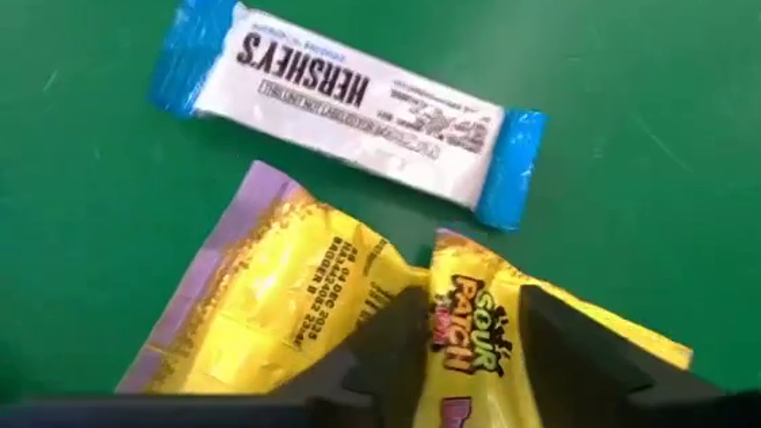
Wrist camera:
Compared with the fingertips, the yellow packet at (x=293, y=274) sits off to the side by 0.041 m to the left.
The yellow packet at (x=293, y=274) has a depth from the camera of 0.094 m.
